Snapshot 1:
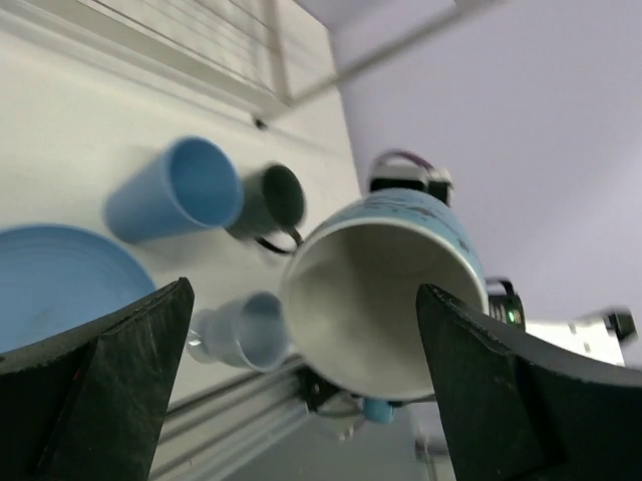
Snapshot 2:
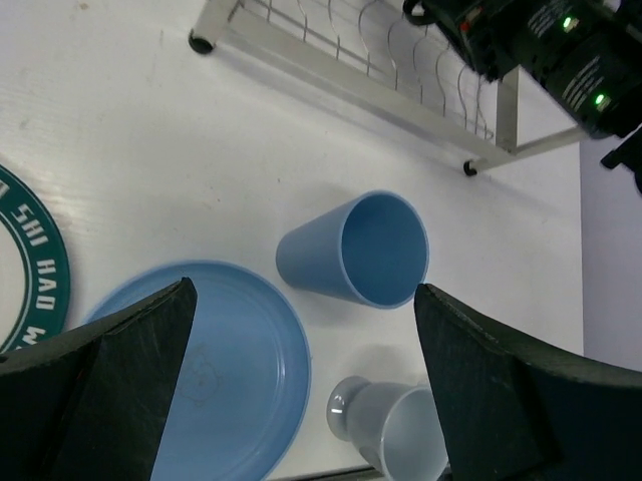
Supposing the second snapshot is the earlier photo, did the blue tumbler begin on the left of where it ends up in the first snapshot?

no

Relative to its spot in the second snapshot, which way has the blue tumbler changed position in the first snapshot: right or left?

left

